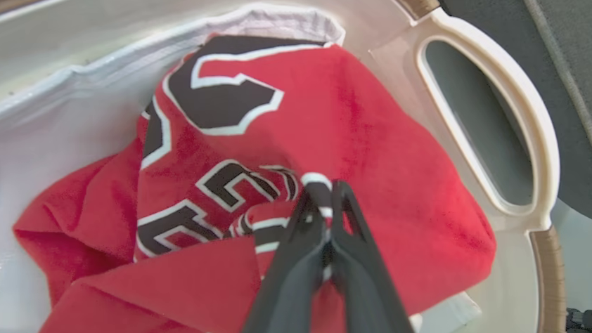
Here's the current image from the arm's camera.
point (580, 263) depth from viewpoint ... 446 millimetres
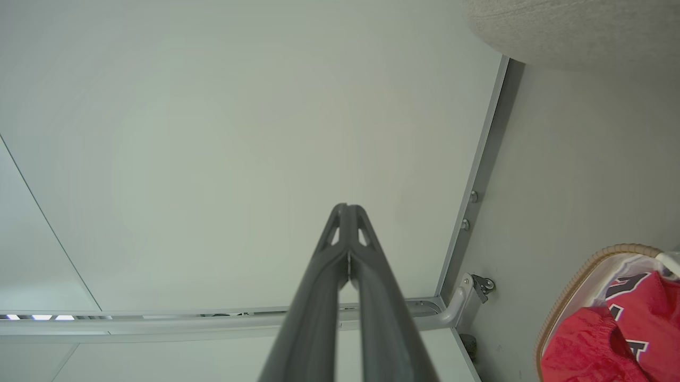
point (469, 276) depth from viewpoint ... 724 millimetres
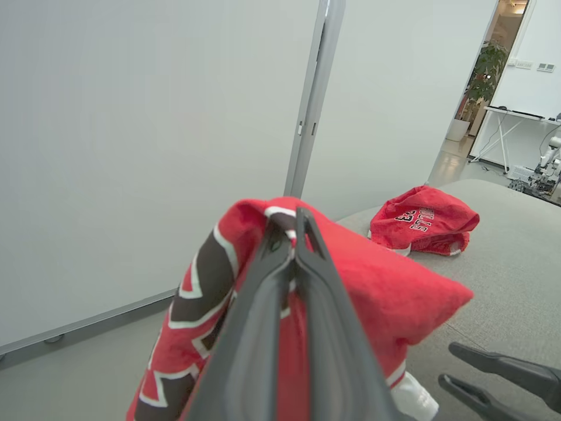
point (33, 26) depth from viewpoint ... 342 millimetres
